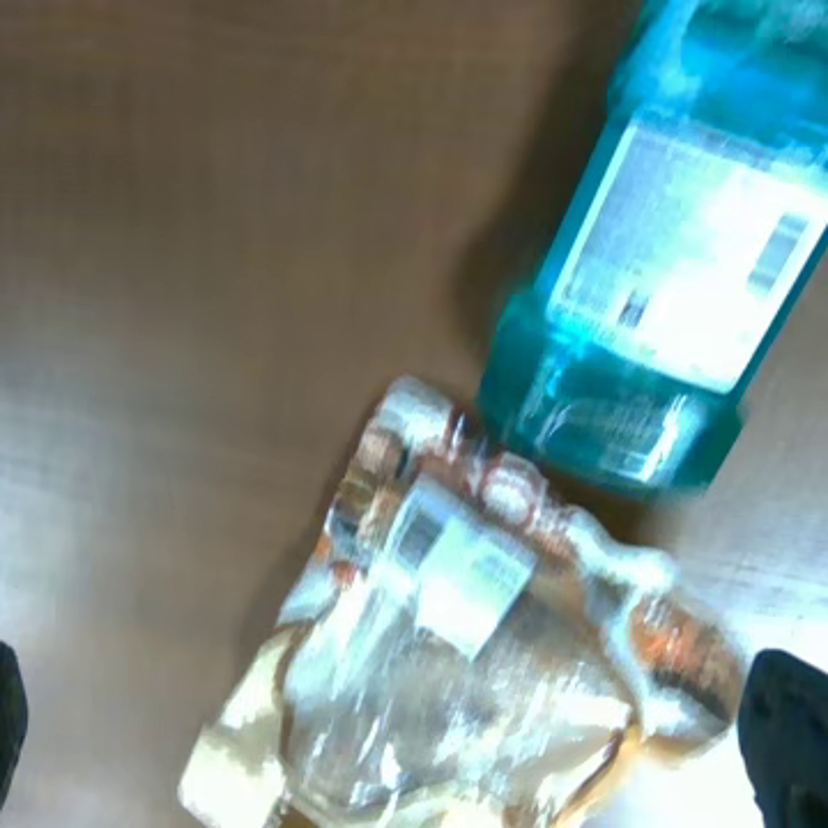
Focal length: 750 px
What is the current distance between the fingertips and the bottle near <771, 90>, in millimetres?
175 mm.
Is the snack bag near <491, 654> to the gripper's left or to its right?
Right.
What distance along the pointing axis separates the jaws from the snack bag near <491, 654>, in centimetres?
12.4 cm.
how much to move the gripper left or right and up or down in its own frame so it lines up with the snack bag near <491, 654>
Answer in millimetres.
Right 37 mm / down 108 mm.
